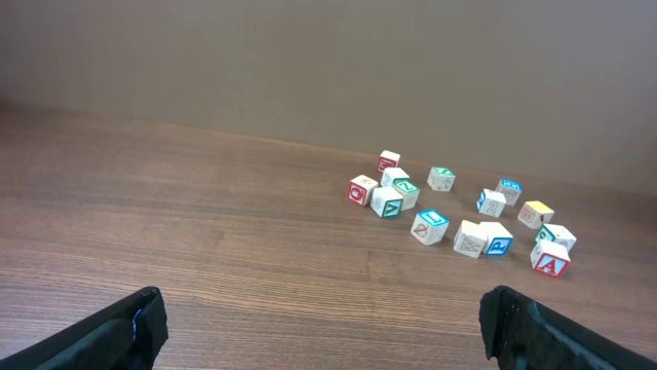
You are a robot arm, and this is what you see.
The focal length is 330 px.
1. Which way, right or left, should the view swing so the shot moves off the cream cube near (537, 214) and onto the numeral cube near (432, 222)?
left
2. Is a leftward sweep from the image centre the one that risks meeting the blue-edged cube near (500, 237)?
no
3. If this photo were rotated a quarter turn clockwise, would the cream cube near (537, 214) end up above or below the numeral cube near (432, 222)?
below
